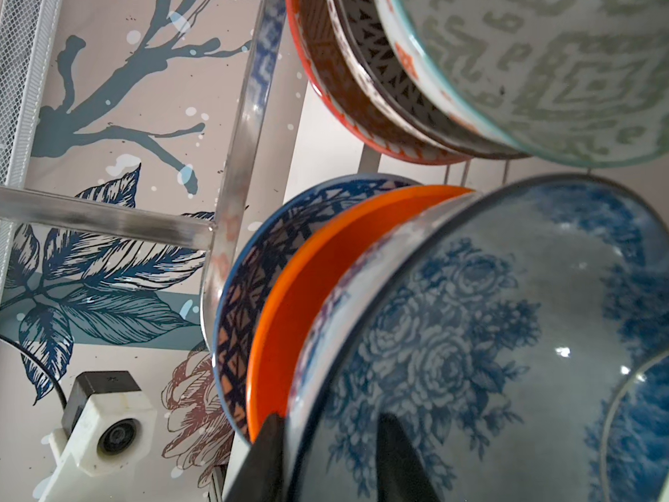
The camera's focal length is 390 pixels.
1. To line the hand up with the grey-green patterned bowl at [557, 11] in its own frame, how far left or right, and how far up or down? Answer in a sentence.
Move the gripper 83 millimeters to the right and 86 millimeters up.
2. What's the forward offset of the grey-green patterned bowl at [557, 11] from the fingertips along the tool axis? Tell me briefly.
Approx. 91 millimeters.
